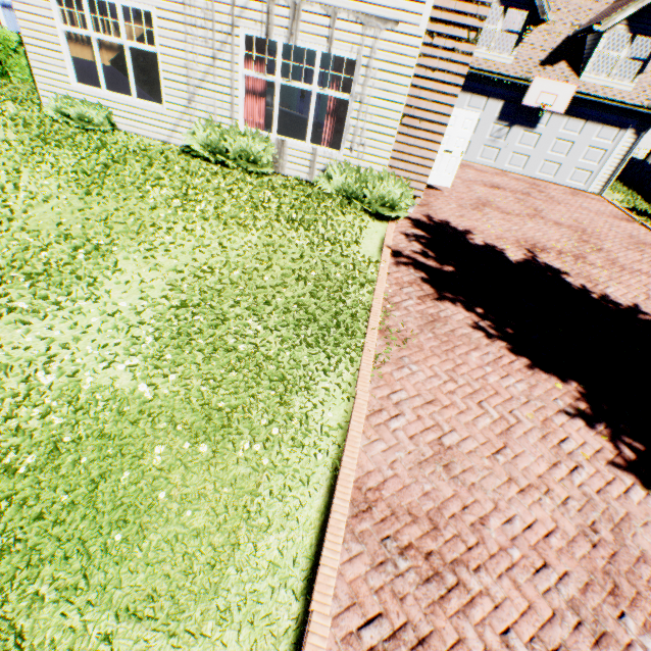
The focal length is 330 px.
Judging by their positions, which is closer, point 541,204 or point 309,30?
point 309,30

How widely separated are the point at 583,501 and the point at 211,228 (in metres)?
7.61

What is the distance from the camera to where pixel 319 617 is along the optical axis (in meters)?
2.98

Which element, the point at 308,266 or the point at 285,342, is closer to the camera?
the point at 285,342

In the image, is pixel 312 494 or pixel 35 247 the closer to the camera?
pixel 312 494

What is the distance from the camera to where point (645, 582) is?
3.63m

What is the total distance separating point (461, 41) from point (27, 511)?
1060 cm

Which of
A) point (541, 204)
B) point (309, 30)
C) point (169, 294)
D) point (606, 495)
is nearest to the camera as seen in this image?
point (606, 495)

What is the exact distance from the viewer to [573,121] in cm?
1453

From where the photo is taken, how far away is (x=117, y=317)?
16.1ft

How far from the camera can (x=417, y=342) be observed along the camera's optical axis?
223 inches

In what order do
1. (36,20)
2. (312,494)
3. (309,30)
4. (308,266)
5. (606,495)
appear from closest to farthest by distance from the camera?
1. (312,494)
2. (606,495)
3. (308,266)
4. (309,30)
5. (36,20)

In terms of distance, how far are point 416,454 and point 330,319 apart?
2566 millimetres

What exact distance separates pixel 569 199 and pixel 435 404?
577 inches

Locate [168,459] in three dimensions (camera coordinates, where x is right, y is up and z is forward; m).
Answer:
(-1.79, -1.54, 3.74)

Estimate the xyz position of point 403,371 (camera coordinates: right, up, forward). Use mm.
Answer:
(1238, -737, 5171)

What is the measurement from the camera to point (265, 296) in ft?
19.1

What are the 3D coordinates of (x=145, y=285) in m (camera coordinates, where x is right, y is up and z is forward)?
(-3.09, 0.69, 5.60)

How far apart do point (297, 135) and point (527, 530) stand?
41.0 feet

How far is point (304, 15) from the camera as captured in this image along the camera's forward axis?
703 cm

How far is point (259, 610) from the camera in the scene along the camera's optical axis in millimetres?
3058

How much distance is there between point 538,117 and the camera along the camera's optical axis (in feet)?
48.4

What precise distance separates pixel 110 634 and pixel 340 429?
286 centimetres
